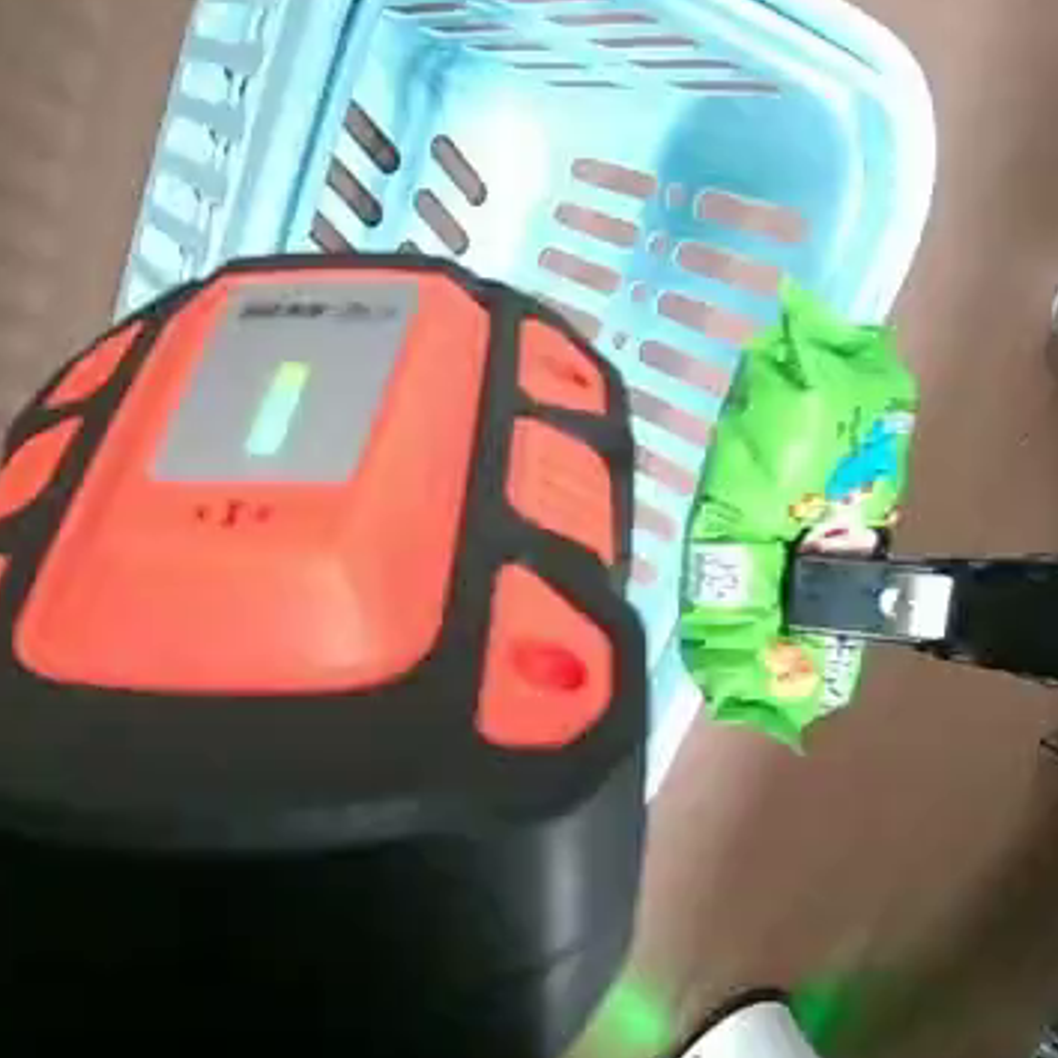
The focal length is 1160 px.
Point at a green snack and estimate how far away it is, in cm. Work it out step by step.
Position in the image: (805, 470)
Edge pixels: (699, 491), (876, 534)
Apparent size = √((876 − 699)² + (534 − 491)²) = 182 px
Real size ≈ 5.6 cm
Distance = focal length × real size / apparent size = 1160 × 5.6 / 182 = 35.7 cm
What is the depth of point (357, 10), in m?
0.264
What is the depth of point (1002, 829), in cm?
104.4
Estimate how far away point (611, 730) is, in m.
0.076
